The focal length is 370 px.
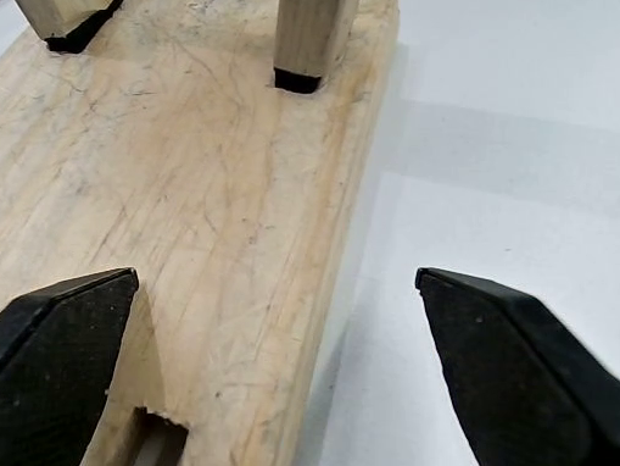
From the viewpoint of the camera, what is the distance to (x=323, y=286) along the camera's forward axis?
9.8 cm

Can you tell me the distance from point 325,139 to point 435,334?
69 millimetres

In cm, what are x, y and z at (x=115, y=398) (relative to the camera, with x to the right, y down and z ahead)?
(-4.6, 3.9, 8.3)

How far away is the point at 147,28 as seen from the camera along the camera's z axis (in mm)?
154

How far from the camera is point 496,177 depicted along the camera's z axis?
14.7 centimetres

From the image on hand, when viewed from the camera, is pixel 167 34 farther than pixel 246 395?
Yes

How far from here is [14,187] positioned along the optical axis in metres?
0.114

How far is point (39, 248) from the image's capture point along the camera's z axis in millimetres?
103

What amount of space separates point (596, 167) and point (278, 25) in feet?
0.415

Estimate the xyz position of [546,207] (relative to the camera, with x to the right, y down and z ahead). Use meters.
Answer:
(0.084, -0.009, 0.140)

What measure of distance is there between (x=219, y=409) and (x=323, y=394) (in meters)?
0.034

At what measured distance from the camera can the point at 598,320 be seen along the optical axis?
11.9 centimetres

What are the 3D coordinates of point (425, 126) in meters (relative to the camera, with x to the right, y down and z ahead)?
(0.047, -0.043, 0.159)

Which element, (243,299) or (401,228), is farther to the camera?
(401,228)

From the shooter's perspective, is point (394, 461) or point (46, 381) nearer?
point (46, 381)

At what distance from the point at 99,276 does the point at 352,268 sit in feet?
0.249

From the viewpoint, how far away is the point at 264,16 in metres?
0.156

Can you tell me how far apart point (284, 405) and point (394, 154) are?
10.7 centimetres

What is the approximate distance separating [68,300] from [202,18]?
0.441ft

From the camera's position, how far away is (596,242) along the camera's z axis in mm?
133

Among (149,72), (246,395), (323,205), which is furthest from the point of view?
(149,72)

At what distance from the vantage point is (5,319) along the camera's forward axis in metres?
0.060

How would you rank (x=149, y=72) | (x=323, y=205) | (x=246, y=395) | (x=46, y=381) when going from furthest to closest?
(x=149, y=72)
(x=323, y=205)
(x=246, y=395)
(x=46, y=381)
